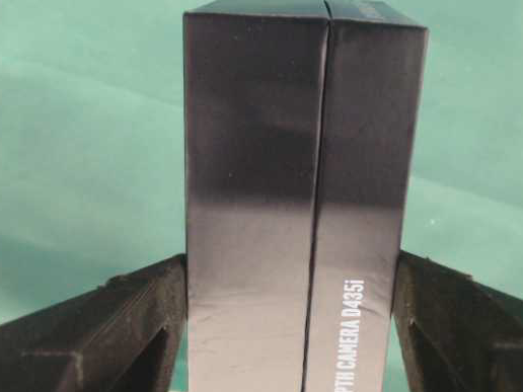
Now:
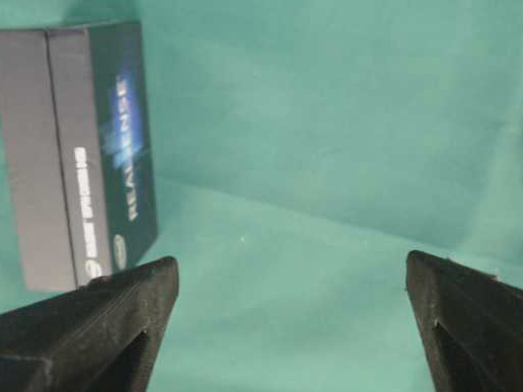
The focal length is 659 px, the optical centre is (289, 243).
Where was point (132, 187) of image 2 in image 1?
hidden
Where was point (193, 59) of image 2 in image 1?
hidden
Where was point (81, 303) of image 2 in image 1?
on the gripper
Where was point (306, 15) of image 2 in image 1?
[519, 21]
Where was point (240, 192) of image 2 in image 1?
[436, 178]
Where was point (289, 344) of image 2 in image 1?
hidden
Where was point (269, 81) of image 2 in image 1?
[476, 78]
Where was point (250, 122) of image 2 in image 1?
[454, 114]
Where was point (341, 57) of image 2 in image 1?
out of view
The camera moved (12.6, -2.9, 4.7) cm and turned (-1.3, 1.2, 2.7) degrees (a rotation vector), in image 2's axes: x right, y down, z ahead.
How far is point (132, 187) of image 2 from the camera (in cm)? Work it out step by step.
In image 1: hidden, so can't triangulate
Estimated depth ≈ 39.6 cm
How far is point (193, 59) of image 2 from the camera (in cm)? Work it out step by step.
In image 1: hidden, so can't triangulate
Estimated depth ≈ 40.7 cm
